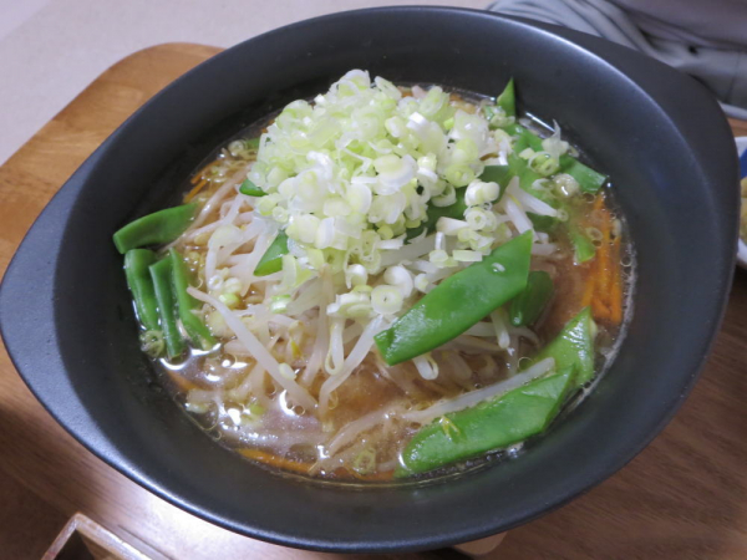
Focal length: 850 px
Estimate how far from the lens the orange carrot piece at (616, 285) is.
About 263 millimeters
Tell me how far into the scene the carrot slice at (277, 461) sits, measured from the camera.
About 241 millimeters
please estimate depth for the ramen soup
About 247 millimeters
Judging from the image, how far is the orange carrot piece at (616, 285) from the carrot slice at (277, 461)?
About 117 millimeters
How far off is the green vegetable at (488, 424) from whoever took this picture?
About 230 millimeters
